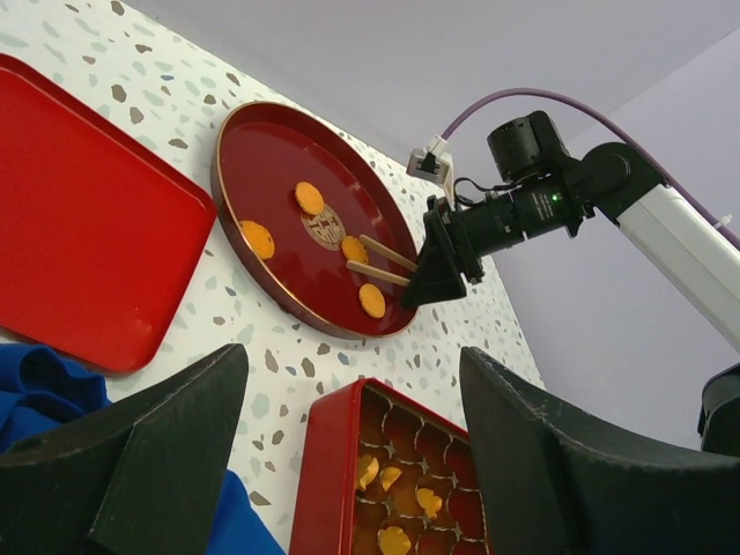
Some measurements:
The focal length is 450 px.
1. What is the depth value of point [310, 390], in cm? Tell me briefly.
40cm.
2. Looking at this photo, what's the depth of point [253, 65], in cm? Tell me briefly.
57cm from the camera.
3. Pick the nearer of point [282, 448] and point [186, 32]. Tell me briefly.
Should be point [282, 448].
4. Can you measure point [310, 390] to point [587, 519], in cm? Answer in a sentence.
They're about 35cm apart.
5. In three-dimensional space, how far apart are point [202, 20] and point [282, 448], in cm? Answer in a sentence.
My estimate is 48cm.
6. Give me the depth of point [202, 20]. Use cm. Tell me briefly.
52cm or so.
